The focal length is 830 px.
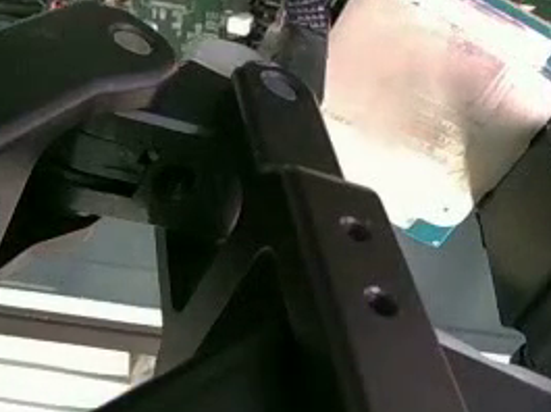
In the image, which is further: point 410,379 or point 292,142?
point 292,142

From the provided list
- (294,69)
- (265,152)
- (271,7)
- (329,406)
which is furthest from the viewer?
(271,7)

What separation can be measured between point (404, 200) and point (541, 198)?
1.09 inches

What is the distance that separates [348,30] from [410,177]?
3.1 cm

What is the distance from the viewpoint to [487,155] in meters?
0.144

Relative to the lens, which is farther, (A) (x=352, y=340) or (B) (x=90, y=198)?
(B) (x=90, y=198)

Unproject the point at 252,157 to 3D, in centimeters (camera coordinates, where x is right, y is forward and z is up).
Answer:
(-0.3, 9.7, 0.6)

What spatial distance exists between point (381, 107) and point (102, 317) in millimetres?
133

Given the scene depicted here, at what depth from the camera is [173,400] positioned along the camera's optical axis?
0.071 metres

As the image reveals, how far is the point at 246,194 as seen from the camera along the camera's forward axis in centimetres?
9.6

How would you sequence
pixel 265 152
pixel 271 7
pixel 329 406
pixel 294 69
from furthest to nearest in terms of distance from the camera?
pixel 271 7
pixel 294 69
pixel 265 152
pixel 329 406

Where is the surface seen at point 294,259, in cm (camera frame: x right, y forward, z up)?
(0.2, 8.3, -0.5)

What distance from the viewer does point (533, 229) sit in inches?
5.30

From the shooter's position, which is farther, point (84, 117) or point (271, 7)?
point (271, 7)

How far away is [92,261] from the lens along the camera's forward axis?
25.9 centimetres

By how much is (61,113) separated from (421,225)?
0.272ft

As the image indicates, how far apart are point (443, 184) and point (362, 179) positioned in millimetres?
15

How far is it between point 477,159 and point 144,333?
0.136 m

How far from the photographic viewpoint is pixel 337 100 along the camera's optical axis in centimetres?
14.4

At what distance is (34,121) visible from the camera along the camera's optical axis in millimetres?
89

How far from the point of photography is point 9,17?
37.5 cm

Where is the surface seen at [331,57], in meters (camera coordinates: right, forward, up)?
(0.010, 0.139, 0.025)

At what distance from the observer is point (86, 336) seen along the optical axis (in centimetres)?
25.2
